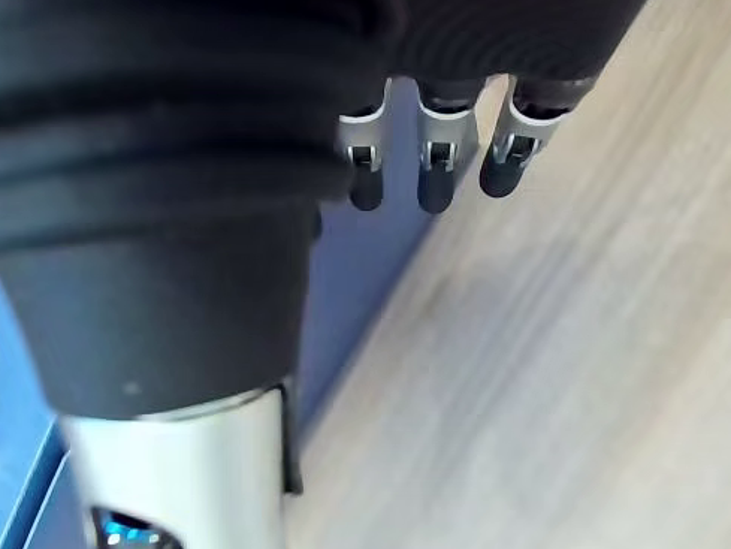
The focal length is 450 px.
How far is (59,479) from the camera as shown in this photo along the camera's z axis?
119 mm

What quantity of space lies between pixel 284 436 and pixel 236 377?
0.58 inches

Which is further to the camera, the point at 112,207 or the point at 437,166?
the point at 437,166

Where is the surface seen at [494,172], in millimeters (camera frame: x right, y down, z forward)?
(46, -36, 163)

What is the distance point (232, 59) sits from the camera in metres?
0.047

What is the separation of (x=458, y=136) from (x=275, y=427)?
0.120m

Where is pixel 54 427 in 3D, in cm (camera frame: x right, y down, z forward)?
(-7.9, 3.9, 11.3)

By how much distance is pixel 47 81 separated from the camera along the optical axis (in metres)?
0.045

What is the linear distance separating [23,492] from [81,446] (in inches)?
3.30

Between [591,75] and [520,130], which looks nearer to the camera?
[591,75]

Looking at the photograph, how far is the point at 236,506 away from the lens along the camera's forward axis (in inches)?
2.50

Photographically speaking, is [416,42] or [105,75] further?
[416,42]

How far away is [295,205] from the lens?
0.057 m

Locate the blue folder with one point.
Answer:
(350, 287)

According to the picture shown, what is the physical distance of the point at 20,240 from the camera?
5.1 cm

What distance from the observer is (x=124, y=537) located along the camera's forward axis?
0.199 ft

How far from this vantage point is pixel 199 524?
0.061 metres
